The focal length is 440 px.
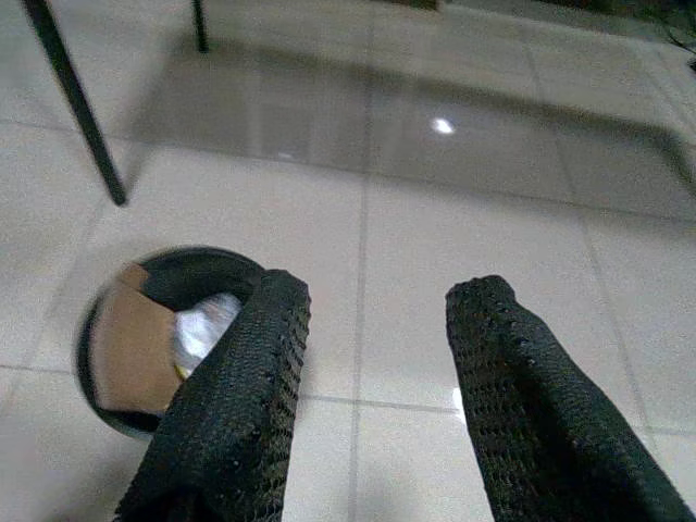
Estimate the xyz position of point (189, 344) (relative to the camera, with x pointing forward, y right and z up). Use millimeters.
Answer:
(640, -231, -129)

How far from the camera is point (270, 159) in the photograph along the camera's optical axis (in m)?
0.997

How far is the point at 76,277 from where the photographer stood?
2.585 ft

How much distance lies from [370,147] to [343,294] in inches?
15.88

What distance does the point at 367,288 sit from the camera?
85.2 centimetres

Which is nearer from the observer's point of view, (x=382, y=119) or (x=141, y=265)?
(x=141, y=265)

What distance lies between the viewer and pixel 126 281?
546mm

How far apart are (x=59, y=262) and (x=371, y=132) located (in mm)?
726

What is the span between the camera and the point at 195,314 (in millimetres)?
649

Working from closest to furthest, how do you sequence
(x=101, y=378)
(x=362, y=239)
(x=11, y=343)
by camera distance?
(x=101, y=378) → (x=11, y=343) → (x=362, y=239)

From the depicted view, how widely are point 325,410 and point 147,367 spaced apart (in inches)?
11.35

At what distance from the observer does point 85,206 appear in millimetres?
869

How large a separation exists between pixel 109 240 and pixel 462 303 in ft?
2.899

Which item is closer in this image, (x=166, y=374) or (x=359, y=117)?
(x=166, y=374)

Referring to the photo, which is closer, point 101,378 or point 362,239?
point 101,378

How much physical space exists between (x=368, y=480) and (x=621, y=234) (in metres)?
0.781

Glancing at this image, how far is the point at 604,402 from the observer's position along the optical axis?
61 millimetres

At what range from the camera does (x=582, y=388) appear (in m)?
0.061

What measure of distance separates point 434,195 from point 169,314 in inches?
24.39

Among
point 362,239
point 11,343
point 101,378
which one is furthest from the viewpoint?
point 362,239

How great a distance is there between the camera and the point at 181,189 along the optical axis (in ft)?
3.011

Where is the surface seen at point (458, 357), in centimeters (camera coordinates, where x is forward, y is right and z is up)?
(9.7, 2.4, -2.2)

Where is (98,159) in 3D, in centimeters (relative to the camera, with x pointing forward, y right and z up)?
(78.5, -44.7, 17.3)
